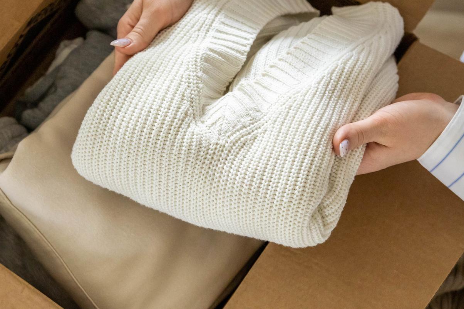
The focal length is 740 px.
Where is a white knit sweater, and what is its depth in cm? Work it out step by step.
Location: (243, 111)
Endpoints: (91, 180), (400, 35)
Size in pixels = sqrt((400 - 91)^2 + (180 - 35)^2) = 341 px
Real size ≈ 32.5 cm
Depth = focal length * real size / size in pixels = 740 * 32.5 / 341 = 70.5 cm
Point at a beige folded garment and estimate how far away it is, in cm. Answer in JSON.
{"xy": [110, 238], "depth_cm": 75.0}
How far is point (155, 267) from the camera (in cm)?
76.0
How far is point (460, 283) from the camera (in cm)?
84.6
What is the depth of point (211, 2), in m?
0.78
